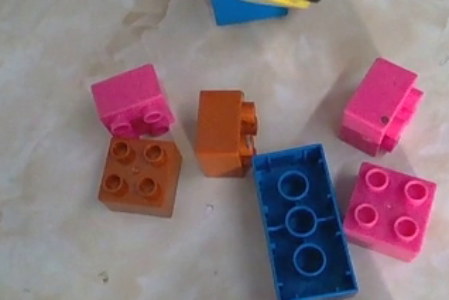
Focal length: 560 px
Would denying that the pink brick at (390,207) is to the right of the blue brick at (311,265) be a mistake?
Yes
If the blue brick at (311,265) stays put and the orange-brown brick at (141,169) is nudged so they touch, which way is the orange-brown brick at (141,169) nudged, left or right, as the camera sees it?
Right
Want the pink brick at (390,207) farther from the image centre? Push it from which side, right or left?
Left
